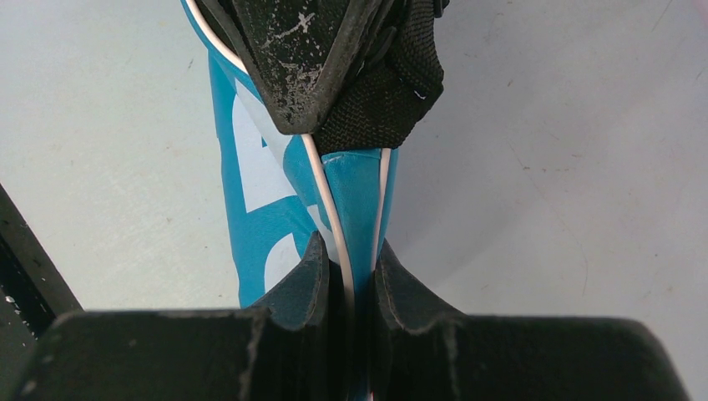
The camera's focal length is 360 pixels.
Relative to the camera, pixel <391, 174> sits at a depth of 10.8 cm.
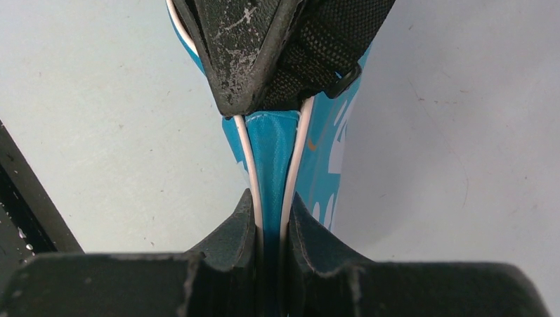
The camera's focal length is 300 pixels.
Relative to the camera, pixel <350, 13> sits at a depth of 8.8 cm.
